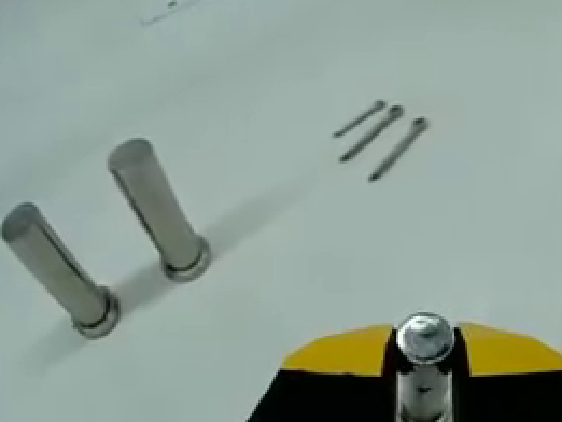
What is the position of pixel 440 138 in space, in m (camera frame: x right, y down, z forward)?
(0.086, -0.039, 0.234)

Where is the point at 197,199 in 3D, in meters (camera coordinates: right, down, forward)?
(-0.045, -0.005, 0.240)

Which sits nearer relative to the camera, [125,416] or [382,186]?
[125,416]

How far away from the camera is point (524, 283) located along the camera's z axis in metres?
0.167

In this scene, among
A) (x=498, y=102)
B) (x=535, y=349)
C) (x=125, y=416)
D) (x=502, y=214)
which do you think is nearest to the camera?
(x=535, y=349)

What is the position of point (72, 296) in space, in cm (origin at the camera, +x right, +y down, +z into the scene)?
(-9.2, 3.9, 18.1)

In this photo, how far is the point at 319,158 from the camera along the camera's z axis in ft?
0.797

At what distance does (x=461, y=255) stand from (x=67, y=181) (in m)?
0.235

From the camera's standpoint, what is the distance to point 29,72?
0.410 metres

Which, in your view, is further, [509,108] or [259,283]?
[509,108]

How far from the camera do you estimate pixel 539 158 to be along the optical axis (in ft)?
0.682

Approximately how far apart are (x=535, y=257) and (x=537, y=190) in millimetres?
41

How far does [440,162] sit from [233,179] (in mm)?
109

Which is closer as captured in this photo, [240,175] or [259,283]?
[259,283]

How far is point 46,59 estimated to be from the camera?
42.2 cm

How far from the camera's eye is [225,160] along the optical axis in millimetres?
257

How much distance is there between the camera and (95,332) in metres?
0.193

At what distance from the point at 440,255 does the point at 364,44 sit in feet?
0.632

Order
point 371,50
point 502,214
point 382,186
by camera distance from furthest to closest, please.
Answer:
point 371,50 > point 382,186 > point 502,214

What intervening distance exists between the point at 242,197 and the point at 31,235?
112 millimetres

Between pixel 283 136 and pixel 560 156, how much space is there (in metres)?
0.155

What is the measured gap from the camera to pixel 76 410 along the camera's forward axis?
171 mm

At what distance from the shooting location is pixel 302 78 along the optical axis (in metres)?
0.298
